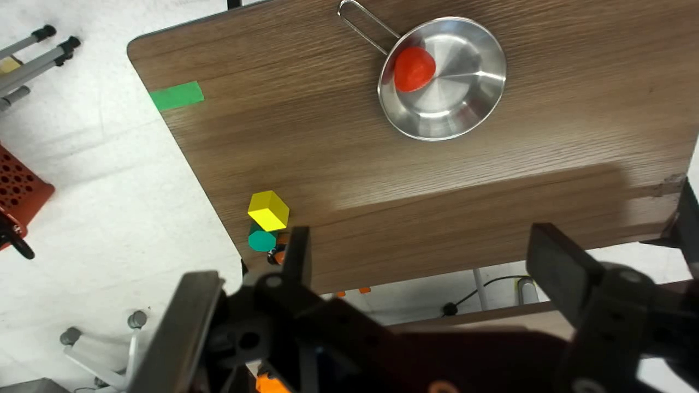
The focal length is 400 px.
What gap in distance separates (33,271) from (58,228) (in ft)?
1.05

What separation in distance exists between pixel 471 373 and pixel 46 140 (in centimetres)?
146.9

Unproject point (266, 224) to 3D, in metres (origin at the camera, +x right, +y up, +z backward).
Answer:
(-0.106, -0.036, -0.522)

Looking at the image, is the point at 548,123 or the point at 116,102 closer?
the point at 548,123

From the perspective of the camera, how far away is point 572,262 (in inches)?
5.17

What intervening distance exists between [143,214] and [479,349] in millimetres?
1506

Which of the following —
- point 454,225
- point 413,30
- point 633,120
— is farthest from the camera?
point 454,225

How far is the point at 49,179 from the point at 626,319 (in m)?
1.59

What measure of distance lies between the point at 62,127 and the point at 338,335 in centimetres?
139.2

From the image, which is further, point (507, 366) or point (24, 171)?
point (24, 171)

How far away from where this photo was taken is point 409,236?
0.58 metres

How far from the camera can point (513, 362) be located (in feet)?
0.28

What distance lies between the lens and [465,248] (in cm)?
59.6

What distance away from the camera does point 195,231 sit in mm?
1450

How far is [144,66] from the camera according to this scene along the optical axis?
434mm

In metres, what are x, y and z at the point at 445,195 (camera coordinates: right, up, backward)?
(0.131, 0.001, -0.540)

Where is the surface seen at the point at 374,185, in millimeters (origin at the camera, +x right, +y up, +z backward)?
(35, 14, -531)

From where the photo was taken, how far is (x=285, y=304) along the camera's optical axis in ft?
0.34

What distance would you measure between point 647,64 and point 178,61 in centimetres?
50.9

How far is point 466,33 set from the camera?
0.41 meters

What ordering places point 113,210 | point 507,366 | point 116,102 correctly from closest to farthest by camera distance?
point 507,366
point 116,102
point 113,210

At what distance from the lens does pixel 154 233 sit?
1.46 m

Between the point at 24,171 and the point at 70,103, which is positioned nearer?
the point at 70,103
